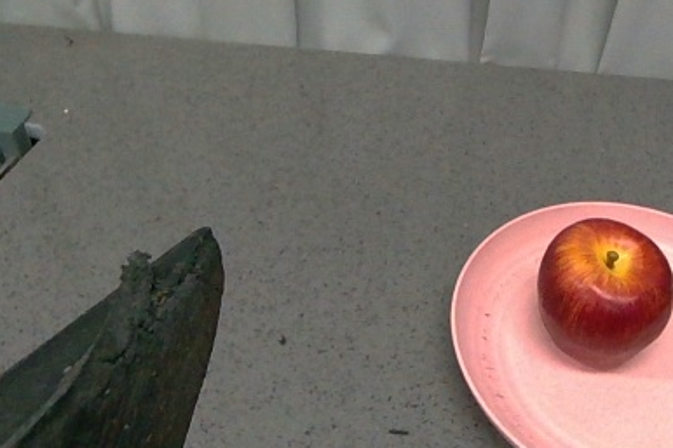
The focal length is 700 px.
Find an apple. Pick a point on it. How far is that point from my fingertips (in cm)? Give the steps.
Where the fingertips would meet: pixel (512, 254), depth ≈ 10.2 cm
Apple: pixel (604, 283), depth ≈ 39.1 cm
Ahead = object depth - fingertip depth = 39.1 - 10.2 = 28.9 cm
Right of the fingertips ≈ 8.1 cm
Down from the fingertips ≈ 6.9 cm
Straight-line distance = √(ahead² + right² + down²) = √(28.9² + 8.1² + 6.9²) = 30.8 cm
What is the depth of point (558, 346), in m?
0.41
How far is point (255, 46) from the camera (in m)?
0.76
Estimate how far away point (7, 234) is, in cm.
50.0
